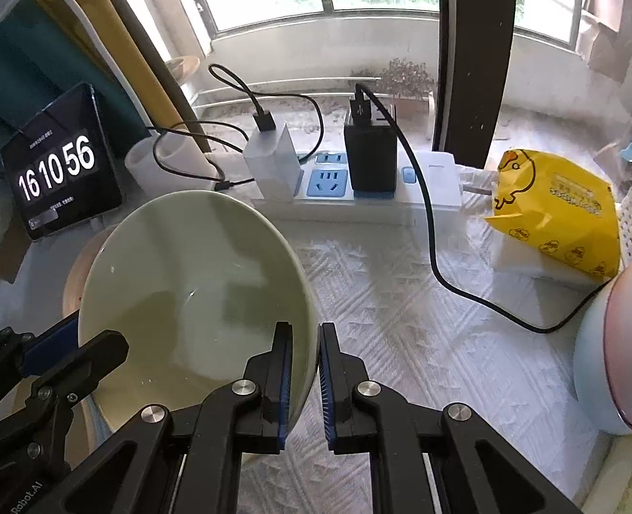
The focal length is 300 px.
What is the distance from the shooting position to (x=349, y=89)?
4.988ft

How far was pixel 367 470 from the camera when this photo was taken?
16.1 cm

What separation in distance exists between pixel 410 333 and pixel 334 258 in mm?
89

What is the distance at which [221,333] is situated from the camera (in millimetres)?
152

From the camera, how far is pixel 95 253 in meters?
0.241

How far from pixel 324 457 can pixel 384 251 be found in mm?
168

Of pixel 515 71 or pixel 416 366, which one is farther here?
pixel 515 71

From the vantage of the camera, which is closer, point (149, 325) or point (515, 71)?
point (149, 325)

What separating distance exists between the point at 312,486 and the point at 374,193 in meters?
0.233

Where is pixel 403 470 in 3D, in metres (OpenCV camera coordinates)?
(0.019, 0.046, 0.050)

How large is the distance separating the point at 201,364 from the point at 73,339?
0.243 ft

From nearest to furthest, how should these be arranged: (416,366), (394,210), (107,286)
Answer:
(107,286), (416,366), (394,210)

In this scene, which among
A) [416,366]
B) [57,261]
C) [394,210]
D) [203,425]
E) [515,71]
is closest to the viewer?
[203,425]

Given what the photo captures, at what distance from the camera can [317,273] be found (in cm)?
24.4

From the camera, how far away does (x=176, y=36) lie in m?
1.273

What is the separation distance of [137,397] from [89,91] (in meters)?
0.347

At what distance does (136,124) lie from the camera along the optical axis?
0.289 metres

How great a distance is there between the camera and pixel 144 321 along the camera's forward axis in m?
0.141

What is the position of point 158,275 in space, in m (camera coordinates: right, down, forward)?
(-0.085, 0.010, 0.145)

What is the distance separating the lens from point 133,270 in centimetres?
13.5

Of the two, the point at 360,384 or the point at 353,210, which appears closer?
the point at 360,384

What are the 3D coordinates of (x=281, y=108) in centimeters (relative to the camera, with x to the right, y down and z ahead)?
(-19.4, -85.9, 155.4)

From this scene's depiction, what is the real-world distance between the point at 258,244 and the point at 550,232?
0.197 metres
